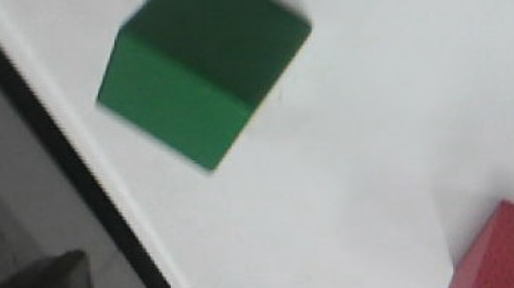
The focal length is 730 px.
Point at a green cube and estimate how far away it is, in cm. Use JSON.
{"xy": [207, 48], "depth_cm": 22.7}
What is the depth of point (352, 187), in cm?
30.7
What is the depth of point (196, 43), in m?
0.226
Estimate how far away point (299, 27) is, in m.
0.246
